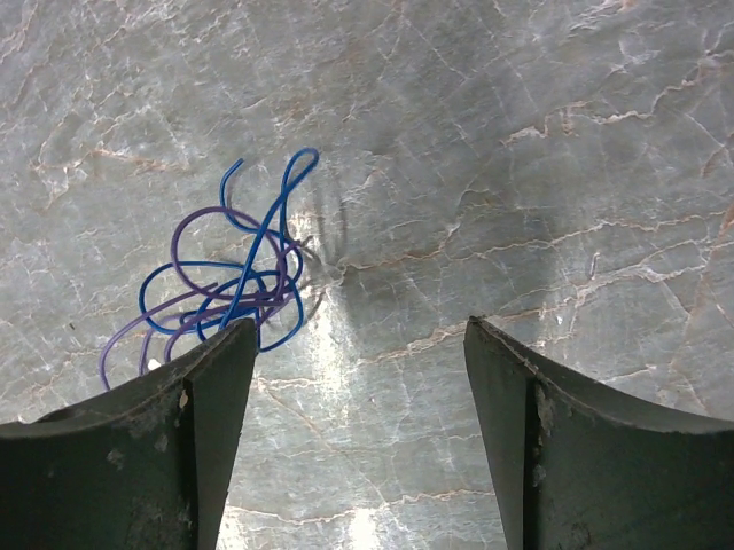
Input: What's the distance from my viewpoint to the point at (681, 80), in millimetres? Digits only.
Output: 149
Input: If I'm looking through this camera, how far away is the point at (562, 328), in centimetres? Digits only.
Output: 17.2
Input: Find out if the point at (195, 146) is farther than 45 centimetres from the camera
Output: no
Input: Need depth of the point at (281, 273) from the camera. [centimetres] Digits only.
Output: 19.1
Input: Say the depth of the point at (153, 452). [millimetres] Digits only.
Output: 78
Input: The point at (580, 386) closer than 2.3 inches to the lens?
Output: no
